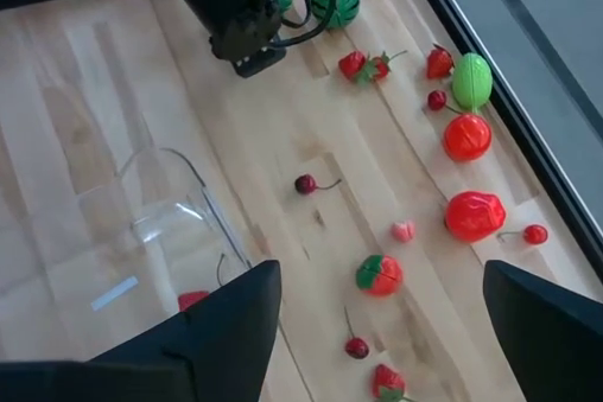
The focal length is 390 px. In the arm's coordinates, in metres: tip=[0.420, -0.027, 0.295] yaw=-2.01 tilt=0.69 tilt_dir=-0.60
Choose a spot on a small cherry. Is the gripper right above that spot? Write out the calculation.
Small cherry: pixel (306, 186)
Where the gripper would land: (327, 322)
Offset right in the picture ≈ -0.027 m
Offset up in the picture ≈ 0.139 m
Picture right, in the arm's axes = (cos(yaw), sin(yaw)) = (cos(-2.01), sin(-2.01)) = (-0.425, -0.905)
Picture up, in the arm's axes = (-sin(yaw), cos(yaw)) = (0.905, -0.425)
Move = offset right × picture right + offset up × picture up = -0.027 × (-0.425, -0.905) + 0.139 × (0.905, -0.425) = (0.137, -0.035) m
Target = tip + move = (0.420, -0.027) + (0.137, -0.035) = (0.557, -0.062) m
Length of the move = √(0.137² + (-0.035)²) = 0.141 m
Lined up (within 0.02 m)? 0.141 ≥ 0.02, so no
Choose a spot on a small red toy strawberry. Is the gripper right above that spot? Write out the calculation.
Small red toy strawberry: pixel (351, 63)
Where the gripper would land: (327, 322)
Offset right in the picture ≈ 0.020 m
Offset up in the picture ≈ 0.299 m
Picture right, in the arm's axes = (cos(yaw), sin(yaw)) = (cos(-2.01), sin(-2.01)) = (-0.425, -0.905)
Picture up, in the arm's axes = (-sin(yaw), cos(yaw)) = (0.905, -0.425)
Move = offset right × picture right + offset up × picture up = 0.020 × (-0.425, -0.905) + 0.299 × (0.905, -0.425) = (0.262, -0.145) m
Target = tip + move = (0.420, -0.027) + (0.262, -0.145) = (0.682, -0.172) m
Length of the move = √(0.262² + (-0.145)²) = 0.299 m
Lined up (within 0.02 m)? 0.299 ≥ 0.02, so no
